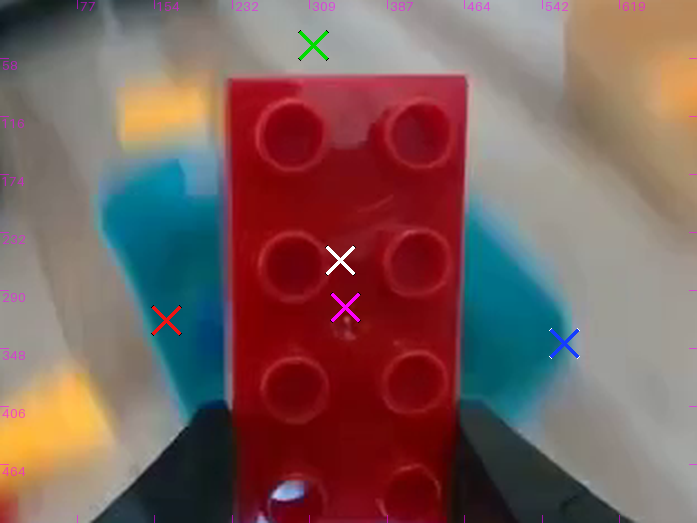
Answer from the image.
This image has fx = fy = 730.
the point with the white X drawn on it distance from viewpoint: 9.5 cm.
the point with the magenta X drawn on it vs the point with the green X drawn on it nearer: The point with the magenta X drawn on it.
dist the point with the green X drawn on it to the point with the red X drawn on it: 28.3 cm.
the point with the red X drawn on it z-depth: 36.4 cm.
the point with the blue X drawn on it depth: 26.0 cm.
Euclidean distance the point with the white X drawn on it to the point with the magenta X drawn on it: 0.6 cm.
